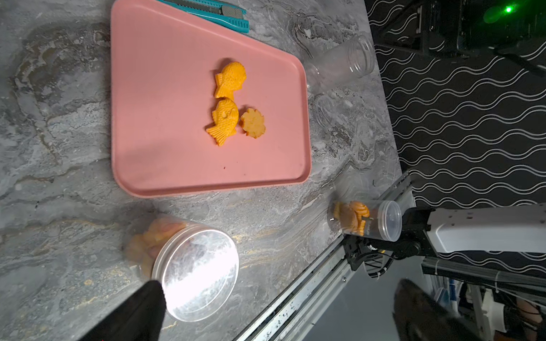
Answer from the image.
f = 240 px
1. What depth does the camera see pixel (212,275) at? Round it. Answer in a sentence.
Pixel (212,275) sits 19 cm from the camera.
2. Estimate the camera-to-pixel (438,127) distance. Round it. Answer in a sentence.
The estimated depth of pixel (438,127) from the camera is 65 cm.
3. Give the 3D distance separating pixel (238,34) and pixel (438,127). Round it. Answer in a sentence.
The distance from pixel (238,34) to pixel (438,127) is 60 cm.
